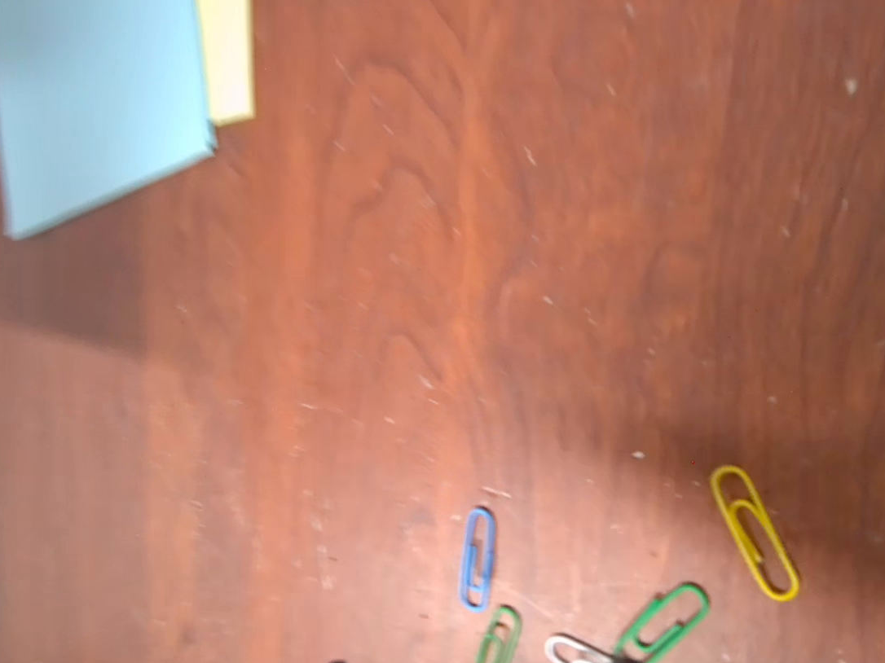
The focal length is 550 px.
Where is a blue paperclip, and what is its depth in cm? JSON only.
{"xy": [477, 568], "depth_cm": 15.4}
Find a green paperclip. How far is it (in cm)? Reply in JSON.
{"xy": [493, 637], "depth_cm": 15.2}
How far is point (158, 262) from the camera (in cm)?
21.0
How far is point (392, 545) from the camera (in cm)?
16.8
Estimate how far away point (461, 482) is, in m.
0.154
